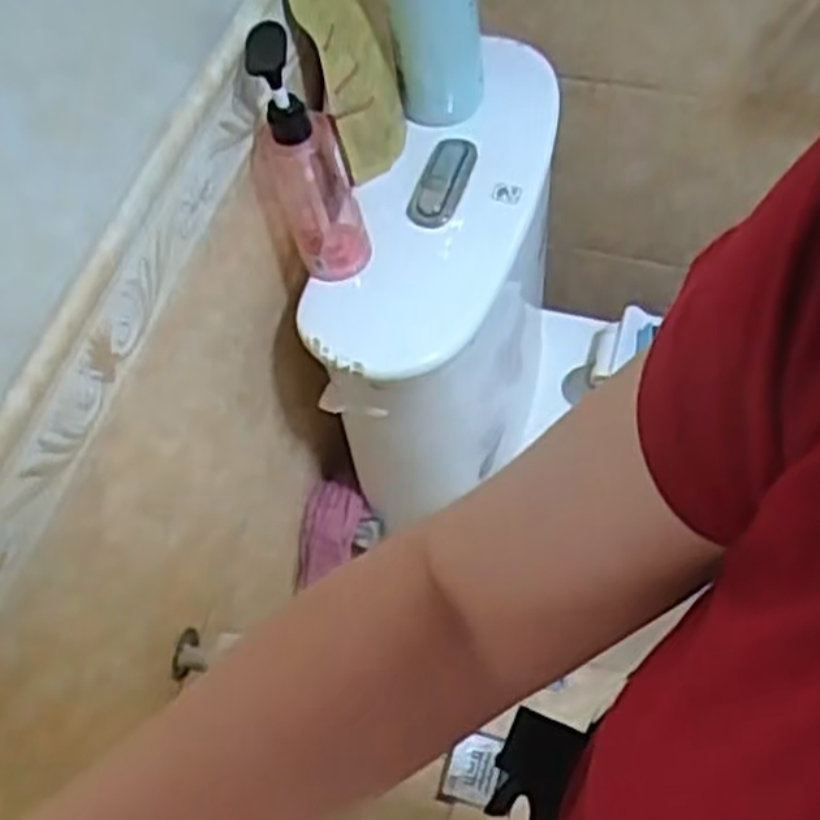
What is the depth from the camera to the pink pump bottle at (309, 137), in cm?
78.4
